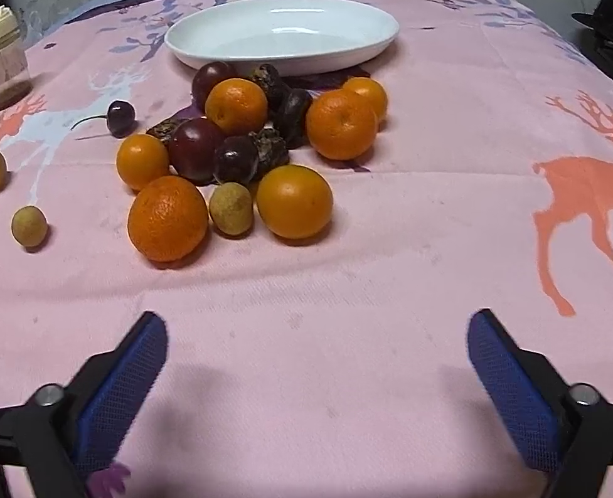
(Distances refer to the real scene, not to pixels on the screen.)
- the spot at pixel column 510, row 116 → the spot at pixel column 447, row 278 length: 7.4 in
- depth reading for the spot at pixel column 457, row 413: 5.0 in
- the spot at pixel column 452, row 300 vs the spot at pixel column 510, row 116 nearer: The spot at pixel column 452, row 300
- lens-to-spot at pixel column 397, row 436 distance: 4.9 in
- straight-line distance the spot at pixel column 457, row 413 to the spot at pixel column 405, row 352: 1.3 in
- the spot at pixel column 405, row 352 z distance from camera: 5.8 in
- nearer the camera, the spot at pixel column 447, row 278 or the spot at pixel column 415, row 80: The spot at pixel column 447, row 278
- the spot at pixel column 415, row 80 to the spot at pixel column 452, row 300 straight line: 9.5 in
